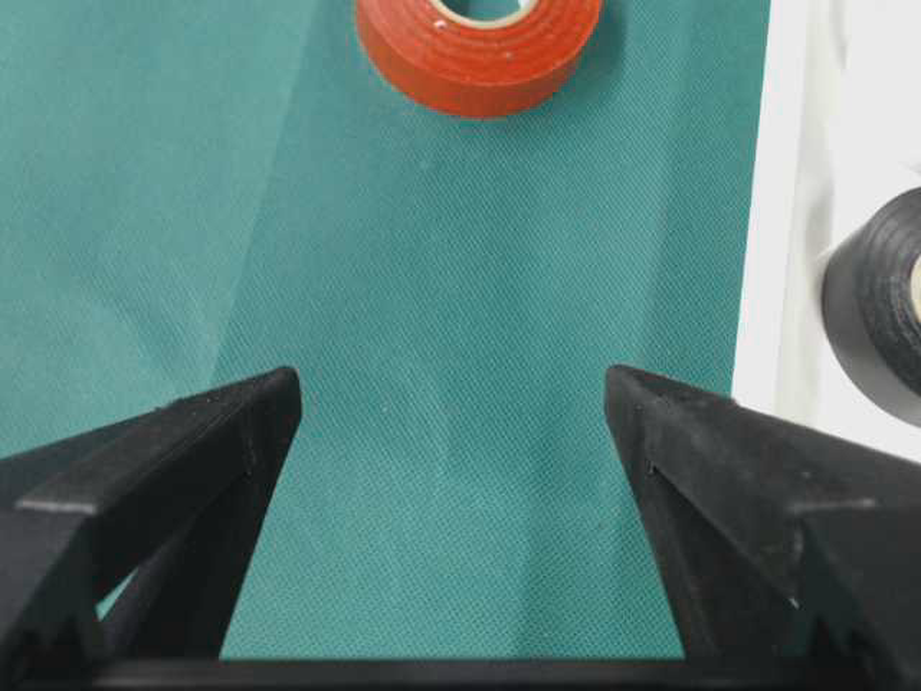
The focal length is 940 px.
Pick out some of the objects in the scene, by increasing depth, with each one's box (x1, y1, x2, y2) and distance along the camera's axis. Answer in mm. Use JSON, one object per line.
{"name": "black tape roll", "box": [822, 189, 921, 426], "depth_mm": 262}
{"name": "red tape roll", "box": [357, 0, 603, 118], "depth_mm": 268}

